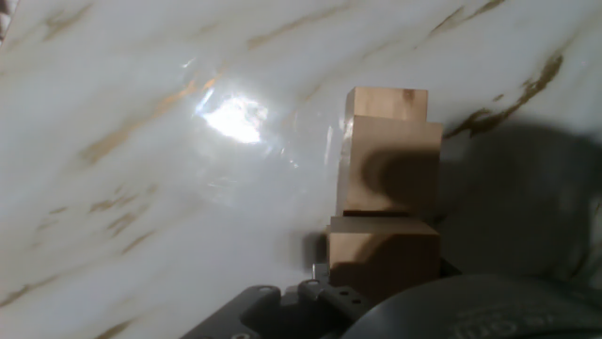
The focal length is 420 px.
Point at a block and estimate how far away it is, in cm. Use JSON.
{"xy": [383, 249], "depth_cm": 17.4}
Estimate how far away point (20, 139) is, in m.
0.322
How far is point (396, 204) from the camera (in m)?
0.232
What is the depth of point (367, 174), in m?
0.229
